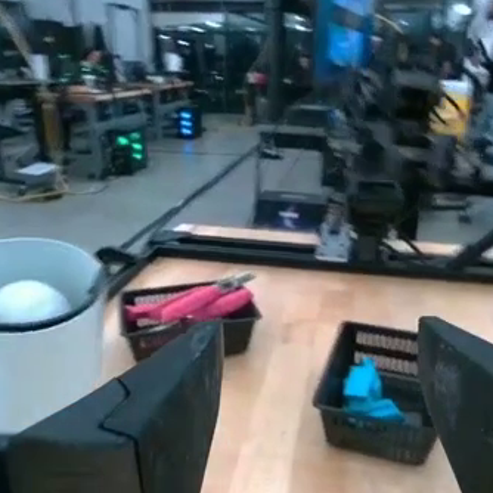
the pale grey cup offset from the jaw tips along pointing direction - 16.7 cm
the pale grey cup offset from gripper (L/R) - 17.5 cm to the left
